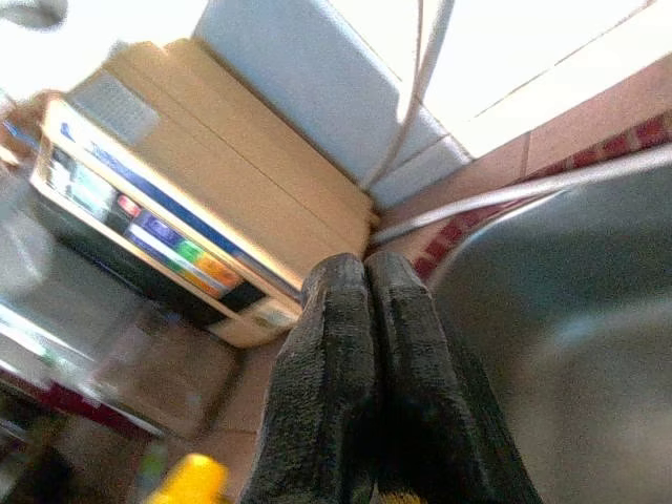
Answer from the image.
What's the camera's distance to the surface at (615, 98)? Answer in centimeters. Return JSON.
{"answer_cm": 28}
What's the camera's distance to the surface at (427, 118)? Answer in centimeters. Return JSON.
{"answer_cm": 37}
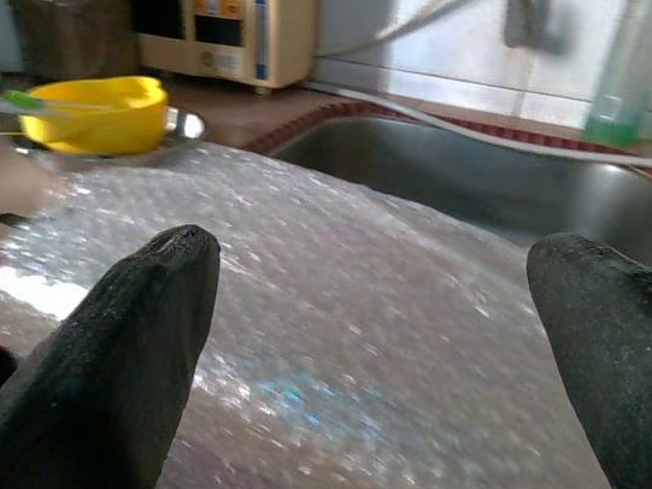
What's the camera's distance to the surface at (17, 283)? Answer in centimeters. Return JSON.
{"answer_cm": 27}
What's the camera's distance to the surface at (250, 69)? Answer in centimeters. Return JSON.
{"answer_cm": 60}
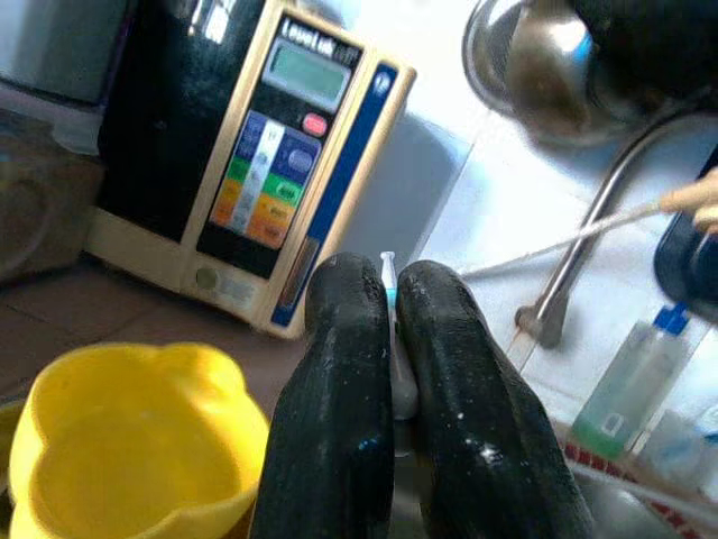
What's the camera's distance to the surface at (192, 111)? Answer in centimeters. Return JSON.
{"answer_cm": 38}
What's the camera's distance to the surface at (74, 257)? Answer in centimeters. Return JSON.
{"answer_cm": 38}
